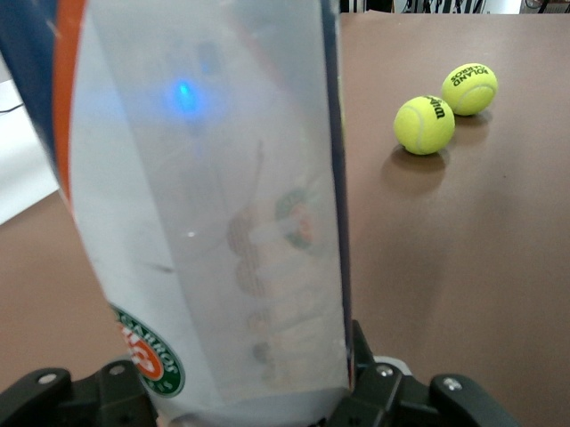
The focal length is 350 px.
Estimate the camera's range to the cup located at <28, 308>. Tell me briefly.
The camera can't see the cup from here.

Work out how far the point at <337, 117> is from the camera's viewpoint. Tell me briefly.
The depth of the point at <337, 117> is 7.2 cm.

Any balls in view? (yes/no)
Yes

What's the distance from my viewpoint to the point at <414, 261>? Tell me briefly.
From the viewpoint of this photo, the point at <414, 261> is 29.1 cm away.

